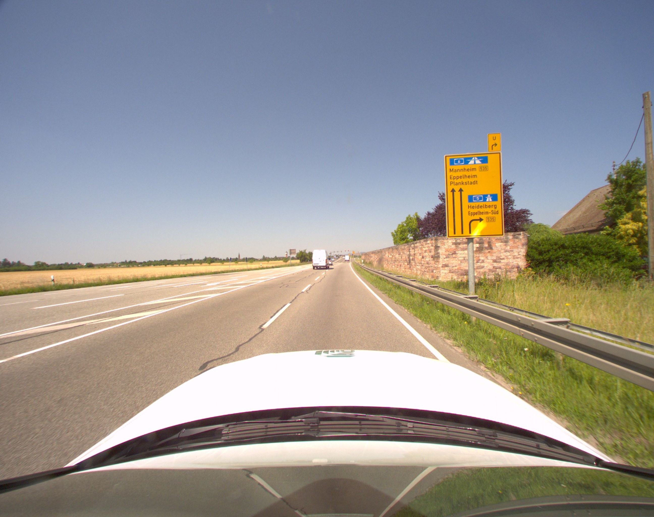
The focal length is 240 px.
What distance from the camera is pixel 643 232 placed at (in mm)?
10447

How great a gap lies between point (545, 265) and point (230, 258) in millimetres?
44634

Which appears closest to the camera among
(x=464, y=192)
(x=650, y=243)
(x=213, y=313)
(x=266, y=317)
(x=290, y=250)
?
(x=266, y=317)

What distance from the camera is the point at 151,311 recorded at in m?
7.21

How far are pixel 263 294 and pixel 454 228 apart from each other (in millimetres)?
7921

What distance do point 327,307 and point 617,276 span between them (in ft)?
40.7

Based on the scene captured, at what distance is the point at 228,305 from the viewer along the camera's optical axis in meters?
8.20

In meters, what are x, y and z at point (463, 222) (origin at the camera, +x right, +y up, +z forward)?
(4.60, 1.19, 8.56)

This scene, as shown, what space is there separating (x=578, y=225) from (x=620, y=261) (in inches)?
529

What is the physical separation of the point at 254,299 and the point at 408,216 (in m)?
16.7

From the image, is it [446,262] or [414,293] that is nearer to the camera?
[414,293]

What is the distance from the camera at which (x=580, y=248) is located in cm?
1057

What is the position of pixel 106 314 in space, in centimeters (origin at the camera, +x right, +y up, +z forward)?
(-632, -160, 687)

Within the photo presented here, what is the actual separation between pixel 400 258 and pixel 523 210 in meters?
8.74

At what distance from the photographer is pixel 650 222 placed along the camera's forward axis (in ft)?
31.9

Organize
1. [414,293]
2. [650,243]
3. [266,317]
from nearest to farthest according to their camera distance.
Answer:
[266,317] < [414,293] < [650,243]

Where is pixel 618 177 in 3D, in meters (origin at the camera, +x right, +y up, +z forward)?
(17.28, 4.74, 14.76)

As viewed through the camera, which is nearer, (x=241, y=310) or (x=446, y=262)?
(x=241, y=310)

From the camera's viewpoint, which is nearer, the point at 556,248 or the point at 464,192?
the point at 464,192

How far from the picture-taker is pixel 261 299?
9.15m

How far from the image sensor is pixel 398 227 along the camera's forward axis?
21667mm

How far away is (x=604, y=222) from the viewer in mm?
16886

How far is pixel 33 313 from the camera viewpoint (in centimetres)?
713
